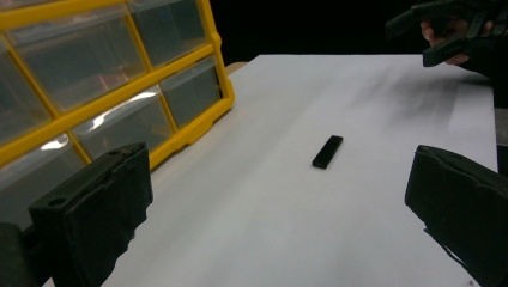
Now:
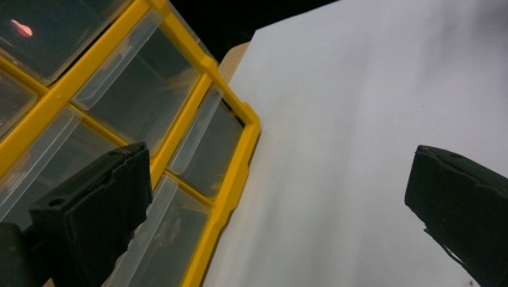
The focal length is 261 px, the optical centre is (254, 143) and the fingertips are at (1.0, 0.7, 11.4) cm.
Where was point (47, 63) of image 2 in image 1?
out of view
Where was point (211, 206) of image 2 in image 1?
[174, 132]
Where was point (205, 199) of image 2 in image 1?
[173, 123]
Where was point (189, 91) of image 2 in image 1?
[194, 48]
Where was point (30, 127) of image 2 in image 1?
out of view
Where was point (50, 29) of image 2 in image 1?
out of view
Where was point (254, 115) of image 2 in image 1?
[232, 92]
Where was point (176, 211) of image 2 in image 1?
[144, 119]
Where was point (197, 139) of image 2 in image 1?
[186, 77]
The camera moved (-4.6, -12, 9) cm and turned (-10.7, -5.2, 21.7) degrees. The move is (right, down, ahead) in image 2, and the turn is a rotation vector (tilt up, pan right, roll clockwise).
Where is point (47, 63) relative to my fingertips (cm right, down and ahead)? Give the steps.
Match in image 1: out of view, so can't triangulate
Estimated depth ≈ 18.1 cm
Right of the camera ≈ -14.5 cm
Down from the camera ≈ -5.6 cm
From the fingertips = (right, down, depth) − fingertips = (-14.5, -5.6, 18.1) − (1.0, 0.7, 11.4) = (-15.5, -6.3, 6.7) cm
Between the fingers? no
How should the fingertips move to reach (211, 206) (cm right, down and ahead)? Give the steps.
Match in image 1: (174, 132)
Lens distortion: small
Without the rotation = (174, 132) rotated by (10.7, 5.2, -21.7) degrees = (190, 110)
Disparity in y = 110 − 206 = -96 px
Pixels from centre = 110 − 143 = -33 px
Depth = (focal length × move down − pixels from centre × move ahead) ÷ disparity = (261 × (-12) − (-33) × 9) ÷ (-96) = (-3132 − (-297)) ÷ (-96) = -2835 ÷ (-96) = 29.5 cm
Right of the camera = (x − centre x) × depth ÷ focal length = (211 − 254) × 29.5 ÷ 261 = -4.9 cm
Down from the camera = (y − centre y) × depth ÷ focal length = (206 − 143) × 29.5 ÷ 261 = 7.1 cm
From the fingertips = (right, down, depth) − fingertips = (-4.9, 7.1, 29.5) − (1.0, 0.7, 11.4) = (-5.9, 6.4, 18.1) cm
Between the fingers? no
